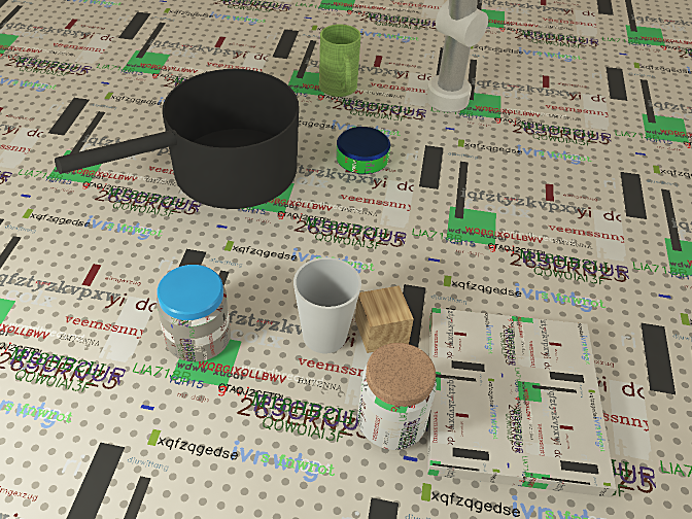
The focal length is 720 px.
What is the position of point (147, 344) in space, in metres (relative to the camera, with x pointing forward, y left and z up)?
(0.888, 0.249, -0.107)

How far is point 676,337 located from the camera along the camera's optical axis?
94.3 cm

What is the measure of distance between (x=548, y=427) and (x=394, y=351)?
200 millimetres

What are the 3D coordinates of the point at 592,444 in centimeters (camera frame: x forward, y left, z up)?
(80.6, -27.0, -20.3)

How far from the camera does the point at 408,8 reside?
4.904 feet

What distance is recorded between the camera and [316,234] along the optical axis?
1.036 m

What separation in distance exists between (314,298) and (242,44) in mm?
683

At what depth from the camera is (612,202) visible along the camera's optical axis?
111.4 centimetres

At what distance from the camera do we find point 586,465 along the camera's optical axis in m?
0.788

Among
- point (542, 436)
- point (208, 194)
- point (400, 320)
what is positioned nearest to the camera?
point (542, 436)

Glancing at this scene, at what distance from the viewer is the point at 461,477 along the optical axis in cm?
78.8

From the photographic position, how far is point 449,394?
2.752 ft

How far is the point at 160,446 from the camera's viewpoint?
2.610ft

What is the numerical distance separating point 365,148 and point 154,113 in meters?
0.377

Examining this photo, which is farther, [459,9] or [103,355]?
[459,9]

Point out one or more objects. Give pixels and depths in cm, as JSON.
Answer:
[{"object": "pot", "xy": [223, 124], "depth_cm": 117.7}, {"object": "can", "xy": [362, 150], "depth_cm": 111.5}, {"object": "jar", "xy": [396, 395], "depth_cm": 73.6}, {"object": "mug", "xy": [339, 60], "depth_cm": 121.7}]

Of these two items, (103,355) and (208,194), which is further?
(208,194)

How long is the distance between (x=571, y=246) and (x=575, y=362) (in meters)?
0.223
